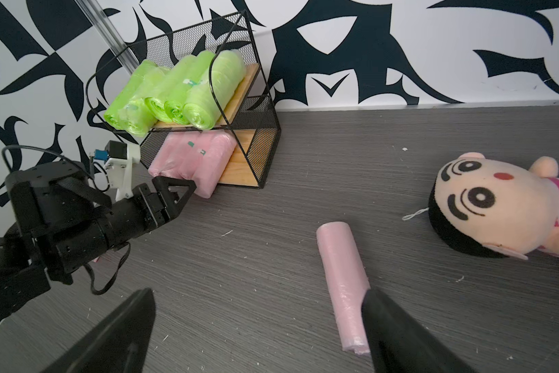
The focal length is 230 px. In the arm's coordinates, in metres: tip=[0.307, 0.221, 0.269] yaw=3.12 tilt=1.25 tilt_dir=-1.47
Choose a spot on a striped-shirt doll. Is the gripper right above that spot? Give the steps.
Striped-shirt doll: at (499, 204)
Spot straight below the gripper: (338, 370)
Error right in the image: about 0.196 m
Error up in the image: about 0.110 m
Image right, in the arm's axes = (cos(yaw), sin(yaw)) = (cos(3.12), sin(3.12)) = (-1.000, 0.022)
Image up, in the arm's axes = (-sin(yaw), cos(yaw)) = (-0.022, -1.000)
Move = error right * image right + error up * image up = 0.196 * (-1.000, 0.022) + 0.110 * (-0.022, -1.000) = (-0.198, -0.106) m
Target = tip + move = (0.307, 0.221) + (-0.198, -0.106) = (0.109, 0.115) m
Distance to move = sqrt((-0.198)^2 + (-0.106)^2) = 0.225 m
Lined up (within 0.02 m)? 0.225 >= 0.02, so no
